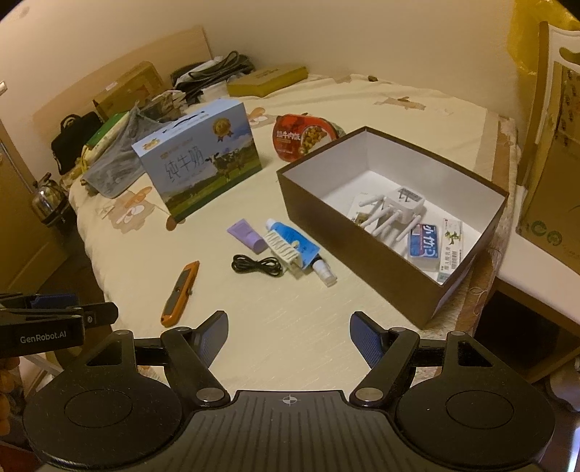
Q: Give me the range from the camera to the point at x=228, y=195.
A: About 25.9 inches from the camera.
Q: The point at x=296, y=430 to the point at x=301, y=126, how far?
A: They're about 26.6 inches apart.
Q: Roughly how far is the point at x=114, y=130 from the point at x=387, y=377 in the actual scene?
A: The distance is about 56.3 inches.
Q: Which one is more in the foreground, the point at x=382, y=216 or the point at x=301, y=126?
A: The point at x=382, y=216, by the look of it.
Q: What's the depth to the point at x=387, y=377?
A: It's about 2.5 inches away.
